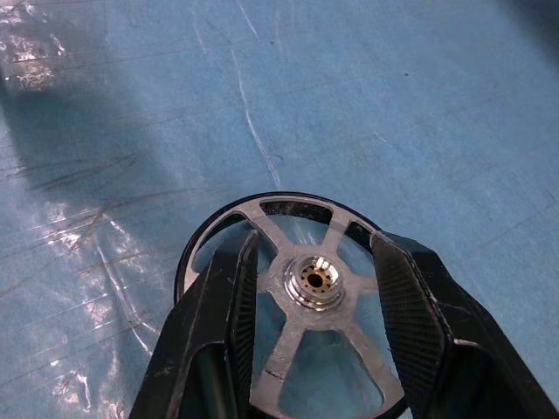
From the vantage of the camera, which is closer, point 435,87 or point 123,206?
point 123,206

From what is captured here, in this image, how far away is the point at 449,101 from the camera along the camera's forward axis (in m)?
0.21

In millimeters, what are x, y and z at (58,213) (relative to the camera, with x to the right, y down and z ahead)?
(-79, 1, 123)

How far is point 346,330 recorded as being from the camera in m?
0.10

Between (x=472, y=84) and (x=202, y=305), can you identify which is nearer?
(x=202, y=305)

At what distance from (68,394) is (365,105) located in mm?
183

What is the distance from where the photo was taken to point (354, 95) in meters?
0.19

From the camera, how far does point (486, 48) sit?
0.25 metres

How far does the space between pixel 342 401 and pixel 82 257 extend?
10.4 centimetres

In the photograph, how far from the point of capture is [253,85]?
174mm

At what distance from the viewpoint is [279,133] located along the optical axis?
0.17 meters

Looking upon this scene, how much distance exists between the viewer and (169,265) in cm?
12.6

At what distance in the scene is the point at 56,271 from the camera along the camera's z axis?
0.12 metres

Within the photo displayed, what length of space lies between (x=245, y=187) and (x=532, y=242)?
156 mm

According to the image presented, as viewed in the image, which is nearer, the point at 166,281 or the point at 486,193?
the point at 166,281

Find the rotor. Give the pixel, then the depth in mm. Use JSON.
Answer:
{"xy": [301, 289], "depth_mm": 108}

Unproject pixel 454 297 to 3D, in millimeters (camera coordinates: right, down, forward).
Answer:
(35, 17, 67)

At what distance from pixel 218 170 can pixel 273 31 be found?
100 millimetres
